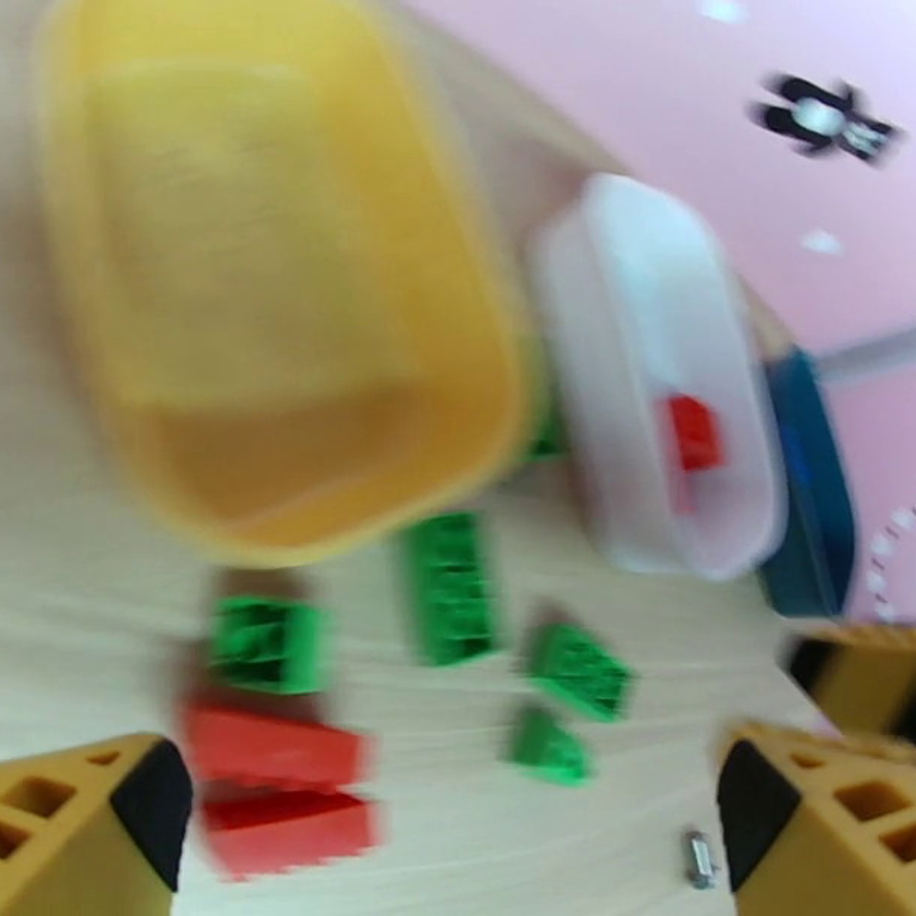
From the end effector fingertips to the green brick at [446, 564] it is 7.0 in.
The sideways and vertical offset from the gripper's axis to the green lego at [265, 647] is 2.6 in left and 2.6 in down.
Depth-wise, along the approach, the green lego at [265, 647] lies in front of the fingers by 4.0 in.
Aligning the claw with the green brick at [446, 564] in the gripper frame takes 0.1 in left and 2.9 in down.
